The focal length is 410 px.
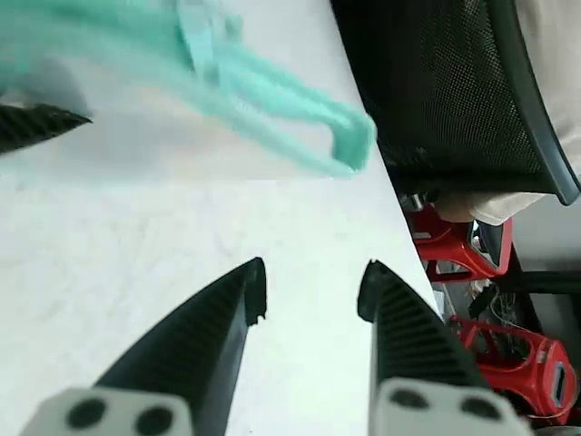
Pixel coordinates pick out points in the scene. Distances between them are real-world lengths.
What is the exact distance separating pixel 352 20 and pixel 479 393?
0.506 metres

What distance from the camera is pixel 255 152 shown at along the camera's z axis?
0.379 metres

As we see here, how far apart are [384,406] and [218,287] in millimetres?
60

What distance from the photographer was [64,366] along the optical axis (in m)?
0.275

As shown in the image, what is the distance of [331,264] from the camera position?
430mm

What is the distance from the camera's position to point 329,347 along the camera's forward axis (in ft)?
1.371

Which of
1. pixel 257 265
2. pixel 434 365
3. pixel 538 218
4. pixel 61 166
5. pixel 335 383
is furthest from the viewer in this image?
pixel 538 218

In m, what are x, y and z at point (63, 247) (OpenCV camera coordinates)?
(-0.161, 0.020, 0.282)

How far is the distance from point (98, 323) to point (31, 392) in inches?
2.20

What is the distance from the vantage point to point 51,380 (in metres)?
0.269

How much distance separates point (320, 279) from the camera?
42.0 centimetres

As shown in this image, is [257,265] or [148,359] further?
[257,265]

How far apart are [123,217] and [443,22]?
15.19 inches

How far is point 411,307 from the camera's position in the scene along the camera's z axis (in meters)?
0.112

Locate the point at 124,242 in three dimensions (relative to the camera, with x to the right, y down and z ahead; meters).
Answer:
(-0.129, 0.018, 0.306)

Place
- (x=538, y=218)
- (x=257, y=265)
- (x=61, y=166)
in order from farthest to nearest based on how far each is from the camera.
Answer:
(x=538, y=218)
(x=61, y=166)
(x=257, y=265)

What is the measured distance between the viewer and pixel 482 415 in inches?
2.88

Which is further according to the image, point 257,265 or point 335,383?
point 335,383

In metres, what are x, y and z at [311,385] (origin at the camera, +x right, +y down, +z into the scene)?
(0.013, 0.163, 0.399)

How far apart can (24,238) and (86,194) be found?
48mm

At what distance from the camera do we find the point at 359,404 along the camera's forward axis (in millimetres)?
434

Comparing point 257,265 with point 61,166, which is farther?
point 61,166

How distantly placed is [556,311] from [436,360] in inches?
97.00
